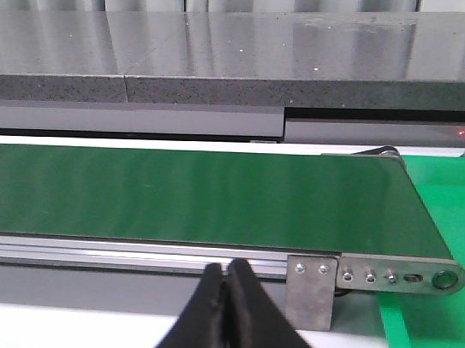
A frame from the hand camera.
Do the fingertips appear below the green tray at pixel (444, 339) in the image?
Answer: No.
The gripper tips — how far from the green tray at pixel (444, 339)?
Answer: 0.258 m from the fingertips.
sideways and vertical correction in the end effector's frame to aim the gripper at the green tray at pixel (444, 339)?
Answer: Move the gripper 0.154 m to the right and 0.144 m down.
